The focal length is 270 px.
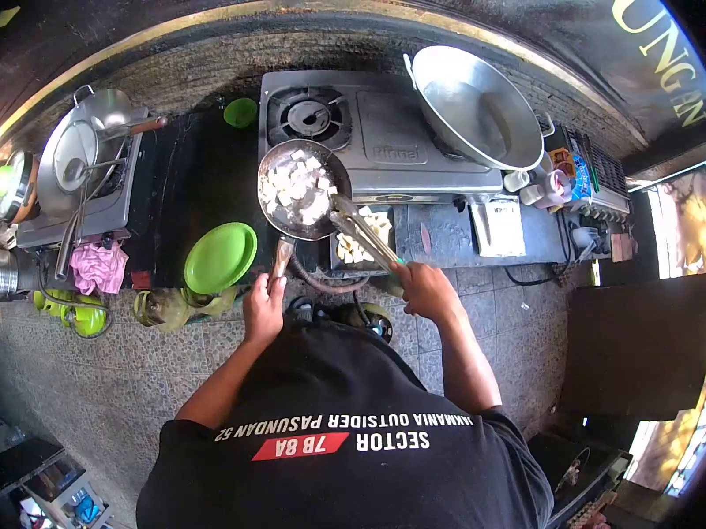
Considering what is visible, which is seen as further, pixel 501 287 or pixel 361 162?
pixel 501 287

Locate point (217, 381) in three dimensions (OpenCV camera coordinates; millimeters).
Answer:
(-222, 197, 379)

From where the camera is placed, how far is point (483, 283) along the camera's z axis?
5.301 ft

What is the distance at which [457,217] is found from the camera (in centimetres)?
87.9

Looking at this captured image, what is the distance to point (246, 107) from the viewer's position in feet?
2.472

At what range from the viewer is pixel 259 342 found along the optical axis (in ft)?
1.450

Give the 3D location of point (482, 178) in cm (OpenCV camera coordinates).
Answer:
(39.9, -26.1, 73.4)

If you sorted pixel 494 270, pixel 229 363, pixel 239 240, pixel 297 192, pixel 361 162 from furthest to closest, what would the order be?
pixel 494 270, pixel 239 240, pixel 361 162, pixel 297 192, pixel 229 363

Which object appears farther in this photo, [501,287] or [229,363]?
[501,287]

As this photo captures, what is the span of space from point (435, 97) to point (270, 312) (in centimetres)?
71.5

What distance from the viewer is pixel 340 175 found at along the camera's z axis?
603mm

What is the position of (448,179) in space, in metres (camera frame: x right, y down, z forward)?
(0.275, -0.242, 0.712)

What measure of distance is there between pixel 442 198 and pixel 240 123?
69.4cm

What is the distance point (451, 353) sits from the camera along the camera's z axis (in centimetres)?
39.1

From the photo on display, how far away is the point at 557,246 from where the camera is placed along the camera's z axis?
1005mm

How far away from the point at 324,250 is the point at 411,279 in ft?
1.264

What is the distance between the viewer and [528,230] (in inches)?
38.04

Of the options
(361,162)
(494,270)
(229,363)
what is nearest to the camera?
(229,363)

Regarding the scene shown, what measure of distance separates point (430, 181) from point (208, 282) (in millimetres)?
685

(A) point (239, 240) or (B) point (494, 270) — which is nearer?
(A) point (239, 240)

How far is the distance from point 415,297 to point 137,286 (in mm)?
831

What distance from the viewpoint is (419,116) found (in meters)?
0.707

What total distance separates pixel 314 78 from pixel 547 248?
1.151m
